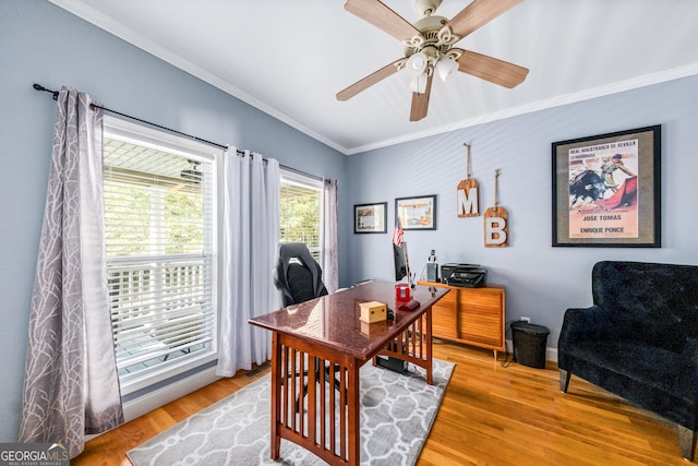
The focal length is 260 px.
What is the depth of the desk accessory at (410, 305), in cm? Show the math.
Endpoints: (398, 309), (419, 302)
Physical size: about 14.4 cm
Apparent size = sqrt((419 - 398)^2 + (309 - 302)^2) = 22 px
Depth = focal length * physical size / apparent size = 260 * 14.4 / 22 = 170.2 cm
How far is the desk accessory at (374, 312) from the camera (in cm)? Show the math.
Endpoints: (359, 312), (387, 312)
Physical size: about 15.1 cm
Apparent size = 387 - 359 = 28 px
Depth = focal length * physical size / apparent size = 260 * 15.1 / 28 = 140.2 cm
